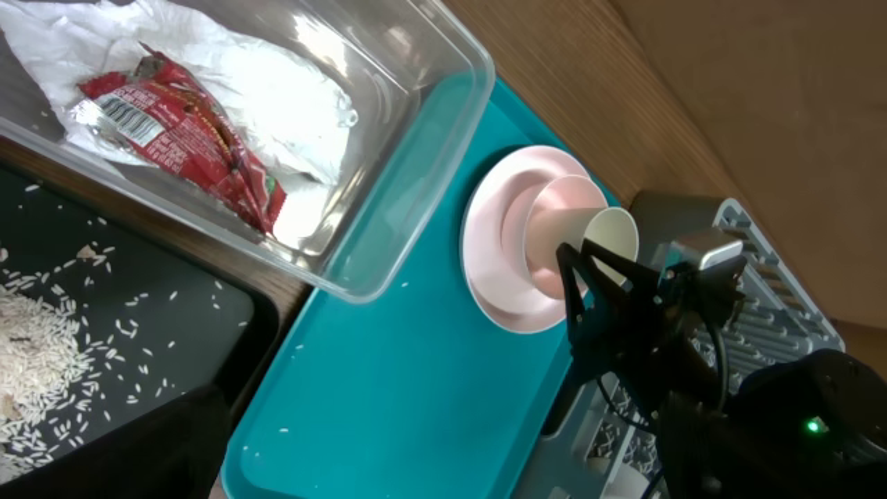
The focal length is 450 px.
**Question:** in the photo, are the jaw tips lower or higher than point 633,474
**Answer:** higher

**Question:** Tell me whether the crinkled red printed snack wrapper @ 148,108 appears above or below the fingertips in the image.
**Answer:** above

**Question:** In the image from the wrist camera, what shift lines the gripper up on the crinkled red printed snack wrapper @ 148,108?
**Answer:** left: 16.0 centimeters, up: 3.5 centimeters

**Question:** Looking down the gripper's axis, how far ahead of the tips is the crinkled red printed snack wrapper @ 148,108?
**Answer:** roughly 17.9 centimeters

